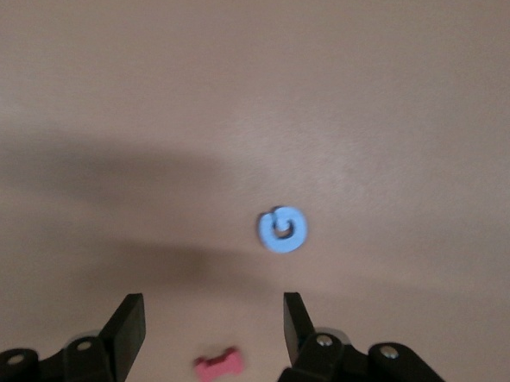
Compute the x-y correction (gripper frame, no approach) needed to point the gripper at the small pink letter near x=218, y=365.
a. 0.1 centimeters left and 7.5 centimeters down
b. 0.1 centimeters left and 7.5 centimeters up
a
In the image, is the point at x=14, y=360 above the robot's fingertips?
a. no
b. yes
a
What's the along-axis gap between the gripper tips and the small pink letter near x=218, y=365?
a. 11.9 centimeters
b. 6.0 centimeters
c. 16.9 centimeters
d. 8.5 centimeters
b
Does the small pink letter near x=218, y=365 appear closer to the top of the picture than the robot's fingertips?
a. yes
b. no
b
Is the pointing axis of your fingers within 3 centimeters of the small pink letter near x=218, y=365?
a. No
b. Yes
a
